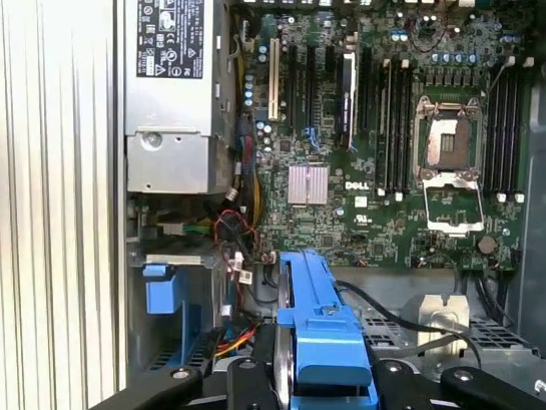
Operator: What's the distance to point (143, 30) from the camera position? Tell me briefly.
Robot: Approximately 11.9 inches.
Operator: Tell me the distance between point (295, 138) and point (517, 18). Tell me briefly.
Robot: Around 11.1 inches.
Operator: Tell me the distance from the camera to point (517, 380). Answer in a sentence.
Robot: I'd say 14.6 inches.
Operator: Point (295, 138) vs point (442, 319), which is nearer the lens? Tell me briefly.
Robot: Going with point (442, 319).
